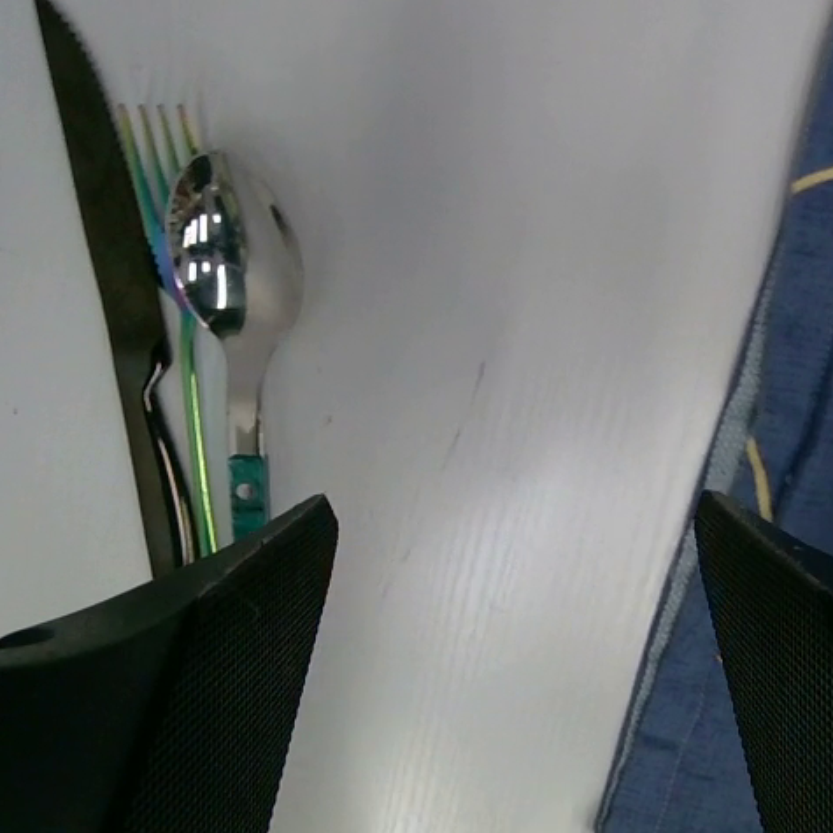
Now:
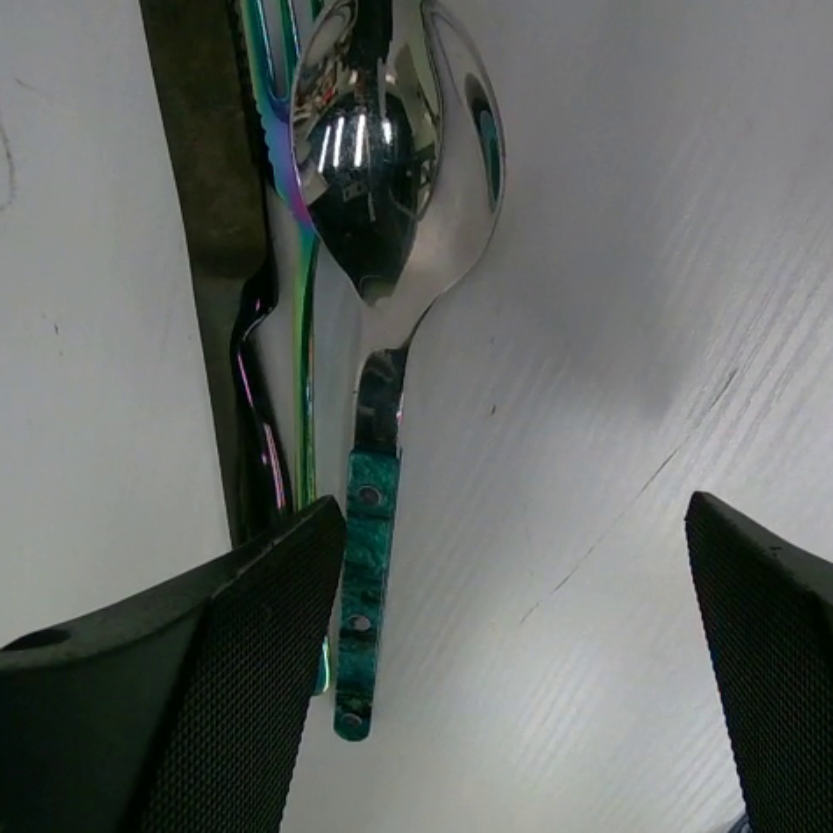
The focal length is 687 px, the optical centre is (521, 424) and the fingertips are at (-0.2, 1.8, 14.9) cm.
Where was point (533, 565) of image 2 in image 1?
[381, 539]
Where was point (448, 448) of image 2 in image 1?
[301, 452]
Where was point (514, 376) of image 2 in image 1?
[340, 393]
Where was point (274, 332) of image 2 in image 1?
[170, 383]
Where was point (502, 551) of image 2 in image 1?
[355, 531]
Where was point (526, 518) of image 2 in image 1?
[368, 499]
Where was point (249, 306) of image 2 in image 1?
[153, 368]
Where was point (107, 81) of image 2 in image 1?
[55, 239]
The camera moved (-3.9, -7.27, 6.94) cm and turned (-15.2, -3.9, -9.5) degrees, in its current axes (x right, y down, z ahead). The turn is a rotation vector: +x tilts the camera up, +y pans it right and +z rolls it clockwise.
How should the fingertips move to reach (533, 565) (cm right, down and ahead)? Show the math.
In image 1: (381, 539)
Lens distortion: small
Without the rotation = (381, 539) rotated by (15.2, 3.9, 9.5) degrees = (428, 336)
Disparity in y = 336 - 565 = -229 px
Pixels from centre = 336 - 424 = -88 px
Depth = (focal length · move down - pixels from centre · move ahead) / disparity = (687 · (-7.27) - (-88) · 6.94) / (-229) = (-4994.49 - (-610.72)) / (-229) = -4383.77 / (-229) = 19.1 cm
Right of the camera = (x - centre x) · depth / focal length = (533 - 521) · 19.1 / 687 = 0.3 cm
Down from the camera = (y - centre y) · depth / focal length = (565 - 424) · 19.1 / 687 = 3.9 cm
From the fingertips = (right, down, depth) - fingertips = (0.3, 3.9, 19.1) - (-0.2, 1.8, 14.9) = (0.5, 2.1, 4.2) cm
If I closed now, would that point be between the fingertips? no
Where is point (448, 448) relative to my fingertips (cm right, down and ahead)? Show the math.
In image 1: (301, 452)
Lens distortion: small
Without the rotation = (301, 452) rotated by (15.2, 3.9, 9.5) degrees = (359, 235)
Disparity in y = 235 - 448 = -213 px
Pixels from centre = 235 - 424 = -189 px
Depth = (focal length · move down - pixels from centre · move ahead) / disparity = (687 · (-7.27) - (-189) · 6.94) / (-213) = (-4994.49 - (-1311.66)) / (-213) = -3682.83 / (-213) = 17.3 cm
Right of the camera = (x - centre x) · depth / focal length = (448 - 521) · 17.3 / 687 = -1.8 cm
Down from the camera = (y - centre y) · depth / focal length = (448 - 424) · 17.3 / 687 = 0.6 cm
From the fingertips = (right, down, depth) - fingertips = (-1.8, 0.6, 17.3) - (-0.2, 1.8, 14.9) = (-1.6, -1.2, 2.4) cm
If I closed now, would that point be between the fingertips? no
